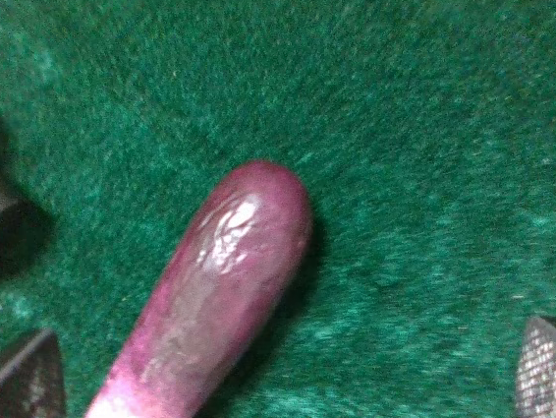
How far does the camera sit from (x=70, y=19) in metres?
0.248

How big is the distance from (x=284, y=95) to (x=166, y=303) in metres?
0.097

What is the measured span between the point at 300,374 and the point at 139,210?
9.3 cm

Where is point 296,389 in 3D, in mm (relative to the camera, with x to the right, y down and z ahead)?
(7, 73, 242)

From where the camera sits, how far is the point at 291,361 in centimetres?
24.3

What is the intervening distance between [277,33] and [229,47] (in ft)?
0.067

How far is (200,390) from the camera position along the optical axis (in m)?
0.211

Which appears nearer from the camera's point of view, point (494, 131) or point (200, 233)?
point (200, 233)

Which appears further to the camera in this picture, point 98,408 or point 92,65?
point 92,65

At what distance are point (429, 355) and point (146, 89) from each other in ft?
0.516

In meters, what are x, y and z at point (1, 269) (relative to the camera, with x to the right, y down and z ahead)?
(-0.114, 0.025, 0.247)

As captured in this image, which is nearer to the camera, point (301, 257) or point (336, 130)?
point (301, 257)

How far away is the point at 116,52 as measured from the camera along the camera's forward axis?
0.247 m

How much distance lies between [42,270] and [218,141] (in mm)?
90

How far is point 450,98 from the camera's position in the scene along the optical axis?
24.3 cm

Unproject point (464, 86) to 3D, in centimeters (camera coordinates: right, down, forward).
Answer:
(7.5, -4.9, 24.3)

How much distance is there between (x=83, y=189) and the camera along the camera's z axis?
247mm

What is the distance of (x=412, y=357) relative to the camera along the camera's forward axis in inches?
9.49

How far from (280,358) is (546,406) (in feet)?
0.445

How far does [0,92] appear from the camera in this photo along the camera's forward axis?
248 mm

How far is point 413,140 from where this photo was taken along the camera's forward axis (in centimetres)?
24.3
